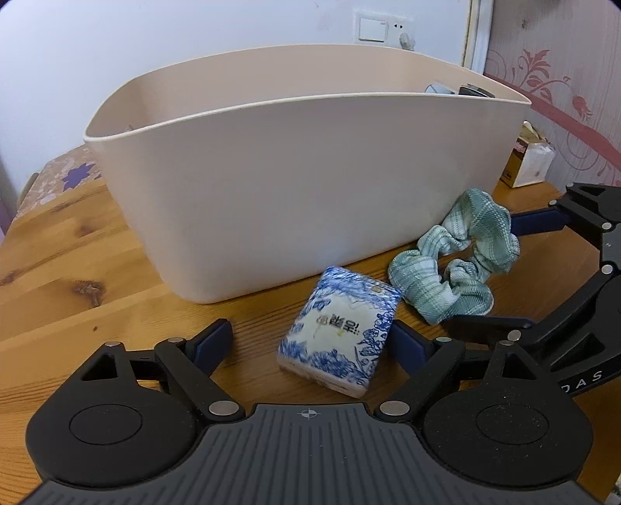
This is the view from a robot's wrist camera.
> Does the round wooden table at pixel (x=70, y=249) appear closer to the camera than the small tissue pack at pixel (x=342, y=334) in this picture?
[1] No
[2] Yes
1
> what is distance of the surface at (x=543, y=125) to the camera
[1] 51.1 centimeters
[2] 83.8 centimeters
1
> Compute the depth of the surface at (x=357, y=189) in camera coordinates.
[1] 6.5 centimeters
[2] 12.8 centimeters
2
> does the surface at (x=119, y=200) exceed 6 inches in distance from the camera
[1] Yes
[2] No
2
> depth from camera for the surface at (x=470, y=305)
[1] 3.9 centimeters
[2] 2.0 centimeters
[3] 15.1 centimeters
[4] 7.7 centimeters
3
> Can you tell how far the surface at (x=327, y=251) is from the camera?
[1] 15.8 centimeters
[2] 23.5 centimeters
1
